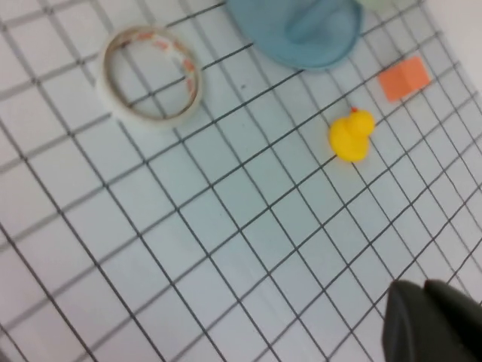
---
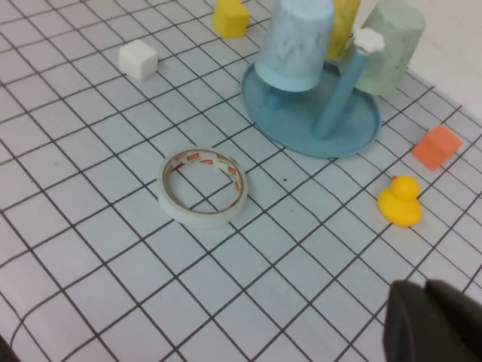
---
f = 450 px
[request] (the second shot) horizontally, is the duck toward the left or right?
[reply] right
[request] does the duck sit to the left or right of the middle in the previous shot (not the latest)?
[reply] right
